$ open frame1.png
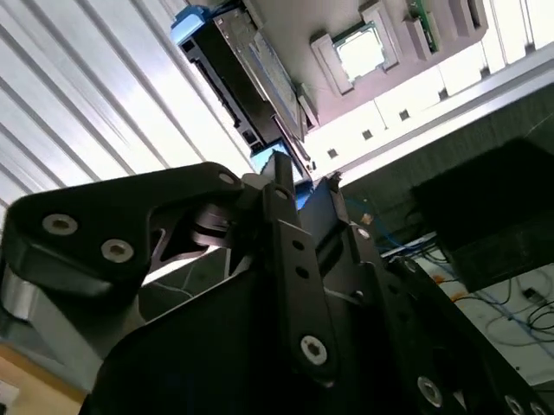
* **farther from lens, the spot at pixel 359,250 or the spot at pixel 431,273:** spot at pixel 431,273
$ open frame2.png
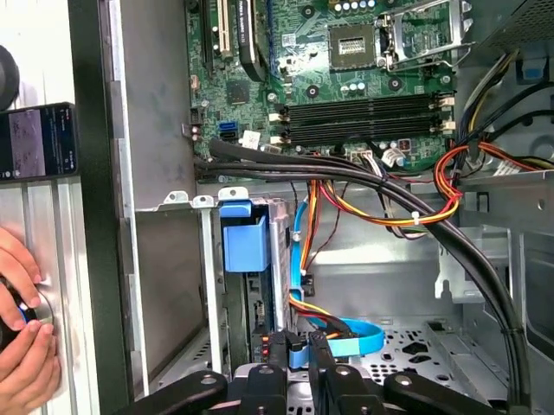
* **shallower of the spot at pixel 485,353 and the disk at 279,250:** disk at 279,250
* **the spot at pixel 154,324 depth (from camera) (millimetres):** 244
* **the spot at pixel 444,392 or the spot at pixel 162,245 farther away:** spot at pixel 162,245
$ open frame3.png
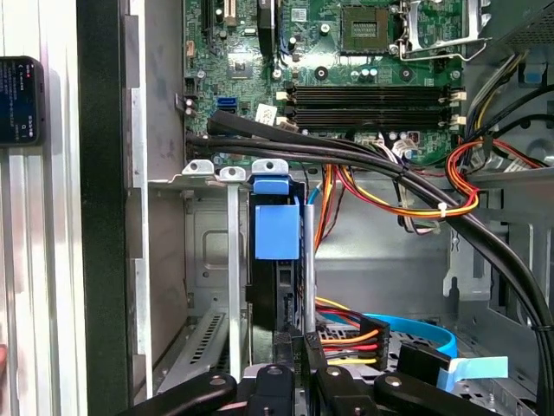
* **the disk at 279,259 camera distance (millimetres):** 168
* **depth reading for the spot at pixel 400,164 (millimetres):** 245
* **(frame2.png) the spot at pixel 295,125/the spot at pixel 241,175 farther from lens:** spot at pixel 295,125
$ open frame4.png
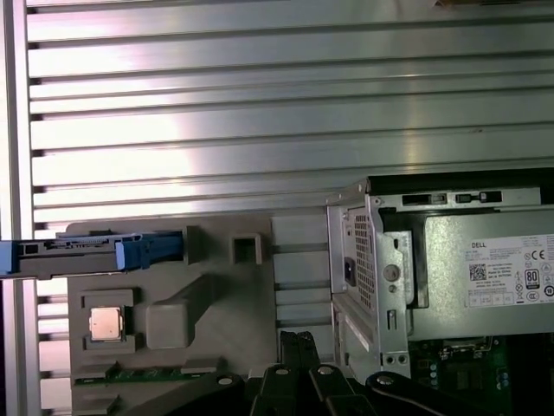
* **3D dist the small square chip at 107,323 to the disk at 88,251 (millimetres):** 166
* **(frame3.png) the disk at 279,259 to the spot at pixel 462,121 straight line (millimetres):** 217
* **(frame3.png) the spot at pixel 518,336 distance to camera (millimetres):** 234
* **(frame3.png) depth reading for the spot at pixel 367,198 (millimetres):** 236
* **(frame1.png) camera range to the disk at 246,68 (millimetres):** 173
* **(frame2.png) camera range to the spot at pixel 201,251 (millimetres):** 357
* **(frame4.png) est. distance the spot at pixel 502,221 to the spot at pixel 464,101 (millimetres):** 217
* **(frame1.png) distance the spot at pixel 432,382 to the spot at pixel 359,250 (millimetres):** 46
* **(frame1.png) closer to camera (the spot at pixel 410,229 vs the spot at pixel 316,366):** spot at pixel 316,366
